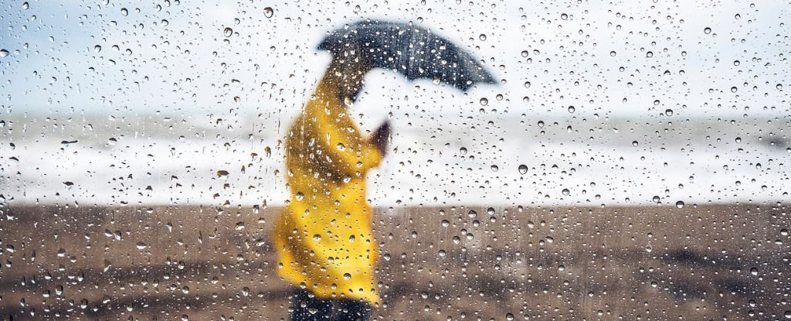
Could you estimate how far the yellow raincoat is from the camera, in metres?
2.3 metres
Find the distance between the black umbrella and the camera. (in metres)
2.3 metres
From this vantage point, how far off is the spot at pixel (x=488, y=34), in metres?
2.3 metres
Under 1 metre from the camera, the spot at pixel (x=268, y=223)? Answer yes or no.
No
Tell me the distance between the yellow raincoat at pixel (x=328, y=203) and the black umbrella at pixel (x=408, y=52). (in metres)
0.8 metres
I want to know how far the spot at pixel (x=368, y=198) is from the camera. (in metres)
2.3 metres
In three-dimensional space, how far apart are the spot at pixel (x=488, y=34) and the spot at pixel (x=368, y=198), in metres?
0.9 metres
